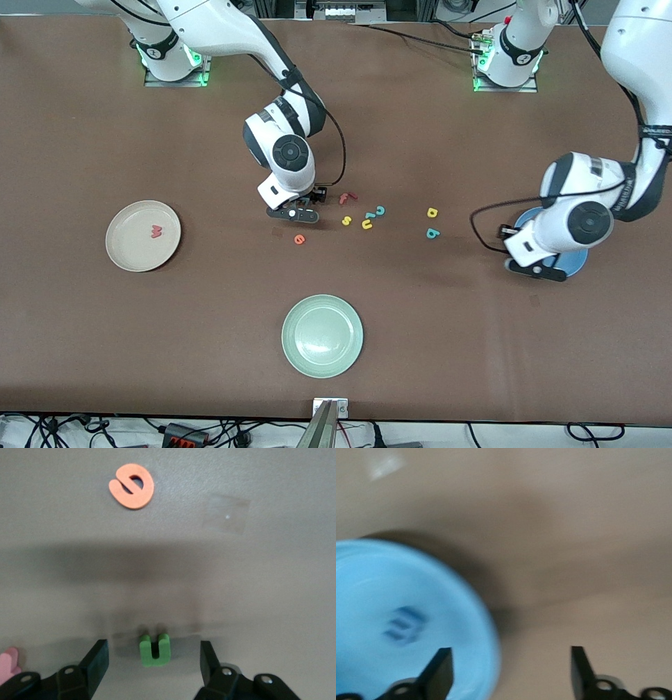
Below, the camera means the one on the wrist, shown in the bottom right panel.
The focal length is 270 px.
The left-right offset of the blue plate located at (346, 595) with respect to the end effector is 0.152 m to the left.
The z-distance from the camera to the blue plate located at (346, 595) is 0.238 m.
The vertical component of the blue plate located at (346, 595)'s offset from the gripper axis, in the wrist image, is 0.020 m up.
